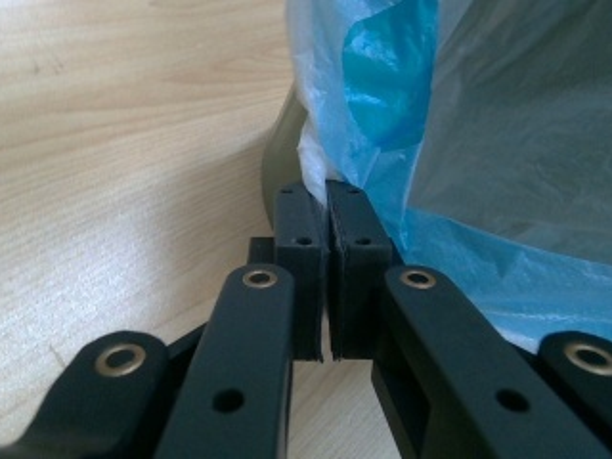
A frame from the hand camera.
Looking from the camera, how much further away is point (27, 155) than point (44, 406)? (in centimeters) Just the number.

12.2

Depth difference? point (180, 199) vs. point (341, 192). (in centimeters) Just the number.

8.1

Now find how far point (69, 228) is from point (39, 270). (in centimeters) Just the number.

2.1

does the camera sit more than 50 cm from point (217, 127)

No

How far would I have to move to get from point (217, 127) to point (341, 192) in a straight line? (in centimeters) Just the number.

13.2

